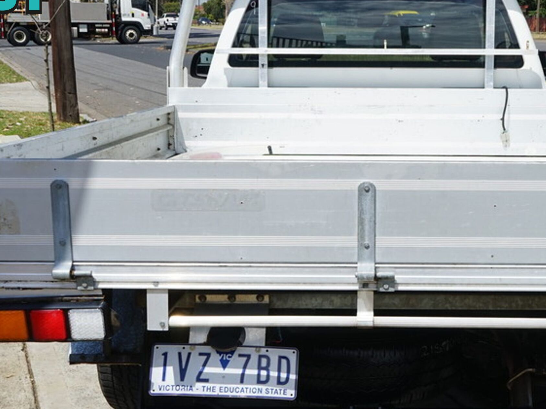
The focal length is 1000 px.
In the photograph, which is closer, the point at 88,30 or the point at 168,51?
the point at 168,51

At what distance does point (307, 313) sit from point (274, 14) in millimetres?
3202

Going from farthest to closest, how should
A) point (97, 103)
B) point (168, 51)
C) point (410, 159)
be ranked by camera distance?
point (168, 51)
point (97, 103)
point (410, 159)

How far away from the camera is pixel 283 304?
3123mm

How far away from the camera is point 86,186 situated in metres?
2.99

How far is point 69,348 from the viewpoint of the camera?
12.5 feet

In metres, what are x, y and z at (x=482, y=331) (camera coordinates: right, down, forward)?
(0.72, 0.44, 3.39)

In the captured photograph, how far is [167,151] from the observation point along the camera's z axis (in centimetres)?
518

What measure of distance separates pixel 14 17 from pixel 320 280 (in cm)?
5519

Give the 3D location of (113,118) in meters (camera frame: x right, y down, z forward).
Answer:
(-0.69, -0.38, 4.48)

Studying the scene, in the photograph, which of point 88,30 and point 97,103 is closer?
point 97,103

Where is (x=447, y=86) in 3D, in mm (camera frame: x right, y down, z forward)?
(1004, -685, 5723)

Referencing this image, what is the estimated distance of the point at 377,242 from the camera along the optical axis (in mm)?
2928

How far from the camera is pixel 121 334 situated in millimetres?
3449

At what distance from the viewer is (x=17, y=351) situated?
18.7 ft

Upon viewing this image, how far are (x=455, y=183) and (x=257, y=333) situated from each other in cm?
84

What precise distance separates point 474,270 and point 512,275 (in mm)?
113

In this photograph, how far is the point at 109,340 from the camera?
3.37 m

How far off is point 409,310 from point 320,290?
33cm

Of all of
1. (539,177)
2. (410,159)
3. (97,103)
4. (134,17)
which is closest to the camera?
(539,177)

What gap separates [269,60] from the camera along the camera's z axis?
6035 millimetres

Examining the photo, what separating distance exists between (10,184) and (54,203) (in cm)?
14
